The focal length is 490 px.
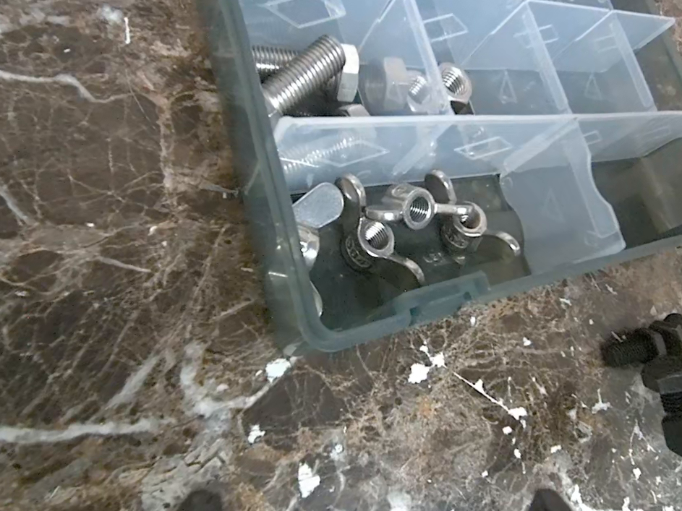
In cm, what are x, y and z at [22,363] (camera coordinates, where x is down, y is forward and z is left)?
(3.2, 16.0, 9.9)

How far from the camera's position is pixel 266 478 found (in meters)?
0.177

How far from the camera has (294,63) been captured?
202 millimetres

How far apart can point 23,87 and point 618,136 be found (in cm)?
28.7

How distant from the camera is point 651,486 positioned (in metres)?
0.248

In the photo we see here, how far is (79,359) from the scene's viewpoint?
0.544 feet

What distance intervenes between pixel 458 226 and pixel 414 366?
0.208ft

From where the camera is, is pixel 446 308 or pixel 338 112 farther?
pixel 338 112

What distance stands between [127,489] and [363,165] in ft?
0.442

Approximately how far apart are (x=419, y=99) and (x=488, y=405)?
0.436 ft

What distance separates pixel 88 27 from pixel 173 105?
1.70 inches

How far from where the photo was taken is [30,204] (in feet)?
0.570

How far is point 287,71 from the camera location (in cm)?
20.1

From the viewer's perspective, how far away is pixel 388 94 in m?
0.221

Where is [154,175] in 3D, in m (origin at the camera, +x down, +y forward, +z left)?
(-0.029, 0.193, 0.072)

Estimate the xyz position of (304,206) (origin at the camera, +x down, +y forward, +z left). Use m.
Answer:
(-0.018, 0.195, 0.014)

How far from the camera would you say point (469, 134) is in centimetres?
20.0

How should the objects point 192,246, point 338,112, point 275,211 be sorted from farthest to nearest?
point 338,112
point 192,246
point 275,211

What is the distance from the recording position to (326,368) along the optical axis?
19.8cm

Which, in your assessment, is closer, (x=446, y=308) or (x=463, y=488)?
(x=446, y=308)

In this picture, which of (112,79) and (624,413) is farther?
(624,413)

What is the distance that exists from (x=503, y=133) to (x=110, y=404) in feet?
0.593

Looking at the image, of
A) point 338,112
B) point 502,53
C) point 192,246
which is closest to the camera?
point 192,246
